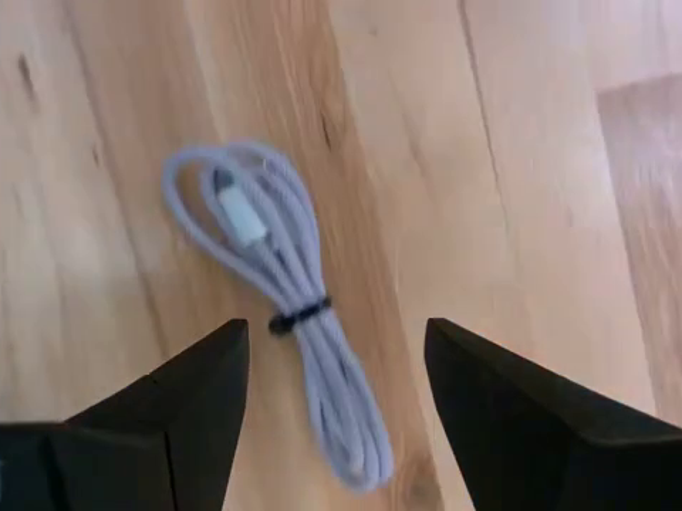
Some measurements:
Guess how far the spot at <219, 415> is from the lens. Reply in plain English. In camera coordinates, the spot at <219, 415> has a depth of 76 mm.
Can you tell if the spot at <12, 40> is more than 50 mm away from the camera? Yes
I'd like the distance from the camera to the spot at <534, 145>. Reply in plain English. The camera sees the spot at <534, 145> at a depth of 170 mm.
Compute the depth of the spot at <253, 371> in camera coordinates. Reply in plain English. The photo places the spot at <253, 371> at a depth of 149 mm.
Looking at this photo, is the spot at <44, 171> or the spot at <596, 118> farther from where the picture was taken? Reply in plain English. Between the spot at <44, 171> and the spot at <596, 118>, the greater distance from the camera belongs to the spot at <596, 118>.
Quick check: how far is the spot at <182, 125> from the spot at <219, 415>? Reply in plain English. The distance of the spot at <182, 125> from the spot at <219, 415> is about 99 mm.
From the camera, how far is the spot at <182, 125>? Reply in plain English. The depth of the spot at <182, 125> is 141 mm.
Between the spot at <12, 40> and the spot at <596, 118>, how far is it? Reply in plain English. The estimated distance from the spot at <12, 40> to the spot at <596, 118> is 197 mm.
